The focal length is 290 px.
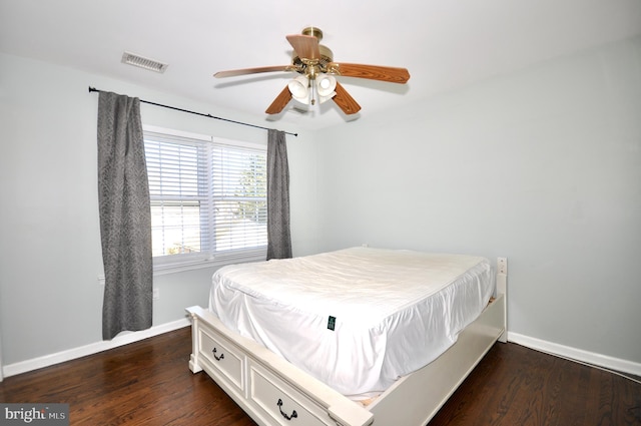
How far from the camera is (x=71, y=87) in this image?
2.52m

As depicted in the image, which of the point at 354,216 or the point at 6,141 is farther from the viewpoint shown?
the point at 354,216

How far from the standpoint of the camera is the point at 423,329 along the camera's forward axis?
154 centimetres

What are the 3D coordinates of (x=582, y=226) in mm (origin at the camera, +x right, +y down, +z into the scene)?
(2104, 105, 2355)

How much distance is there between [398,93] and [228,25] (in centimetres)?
184

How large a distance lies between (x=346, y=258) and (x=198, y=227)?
1704 mm

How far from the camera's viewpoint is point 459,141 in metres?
3.03

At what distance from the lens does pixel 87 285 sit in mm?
2588

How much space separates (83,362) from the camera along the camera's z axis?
245 cm

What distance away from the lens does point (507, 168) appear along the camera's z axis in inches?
107

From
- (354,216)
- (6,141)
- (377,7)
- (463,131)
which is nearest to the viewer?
(377,7)

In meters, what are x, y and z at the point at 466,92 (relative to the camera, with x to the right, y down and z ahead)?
(1.47, -1.21, 2.96)

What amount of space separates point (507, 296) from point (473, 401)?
1221mm

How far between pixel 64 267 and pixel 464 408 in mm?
3216

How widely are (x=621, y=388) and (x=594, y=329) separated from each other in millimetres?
450

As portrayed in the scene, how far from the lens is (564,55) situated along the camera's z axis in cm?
240

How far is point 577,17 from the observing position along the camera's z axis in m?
1.92

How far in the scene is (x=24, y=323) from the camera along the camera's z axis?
2318 mm

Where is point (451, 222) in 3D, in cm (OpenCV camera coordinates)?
(138, 10, 309)

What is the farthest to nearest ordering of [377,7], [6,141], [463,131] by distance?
[463,131] → [6,141] → [377,7]

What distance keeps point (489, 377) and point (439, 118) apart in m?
2.44

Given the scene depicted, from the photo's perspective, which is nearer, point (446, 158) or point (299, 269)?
point (299, 269)

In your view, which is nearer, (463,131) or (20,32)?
(20,32)
